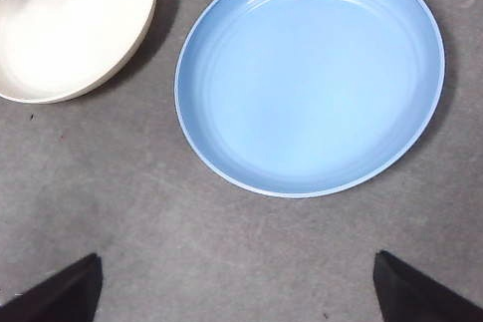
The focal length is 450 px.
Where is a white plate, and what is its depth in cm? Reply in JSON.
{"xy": [72, 18], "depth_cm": 44.0}
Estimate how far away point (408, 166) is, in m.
0.32
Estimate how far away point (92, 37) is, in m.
0.43
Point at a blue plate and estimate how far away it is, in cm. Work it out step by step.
Location: (308, 81)
Edge pixels: (176, 76), (442, 76)
Span in pixels = 442 - 176 = 266 px
Real span ≈ 19.9 cm
Depth = focal length · real span / span in pixels = 450 · 19.9 / 266 = 33.7 cm
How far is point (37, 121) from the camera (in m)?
0.42
